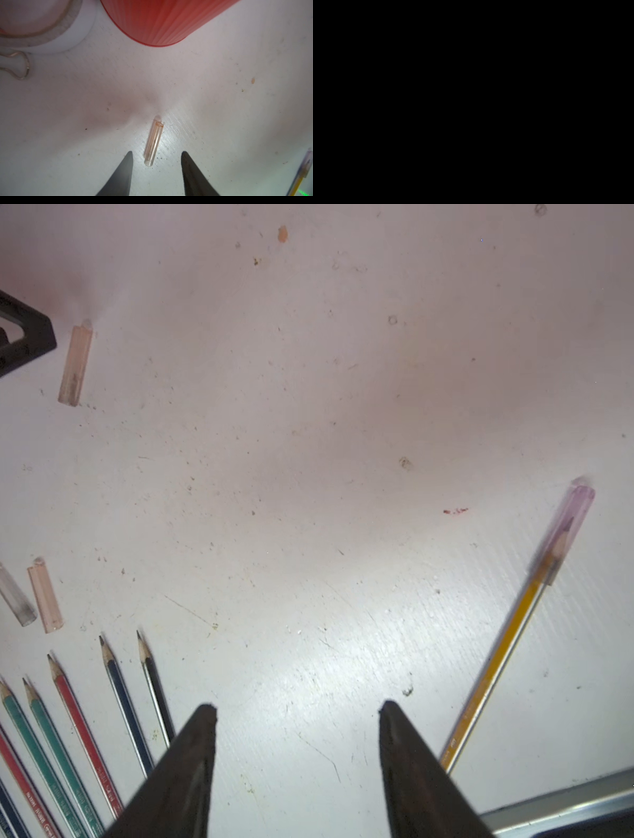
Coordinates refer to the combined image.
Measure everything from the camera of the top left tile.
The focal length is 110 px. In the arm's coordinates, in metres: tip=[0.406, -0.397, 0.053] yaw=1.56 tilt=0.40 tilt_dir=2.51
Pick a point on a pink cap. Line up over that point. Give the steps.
Pink cap: pixel (153, 142)
Spot straight below the gripper: (150, 138)
Gap right in the picture ≈ 0.003 m
Gap up in the picture ≈ -0.006 m
Picture right, in the arm's axes = (cos(yaw), sin(yaw)) = (cos(1.56), sin(1.56)) = (0.011, 1.000)
Picture up, in the arm's axes = (-sin(yaw), cos(yaw)) = (-1.000, 0.011)
Move = gap right × picture right + gap up × picture up = 0.003 × (0.011, 1.000) + (-0.006) × (-1.000, 0.011) = (0.006, 0.003) m
Target = tip + move = (0.406, -0.397) + (0.006, 0.003) = (0.412, -0.394) m
Length of the move = √(0.006² + 0.003²) = 0.007 m
Lined up already (within 0.02 m)? 0.007 < 0.02, so yes
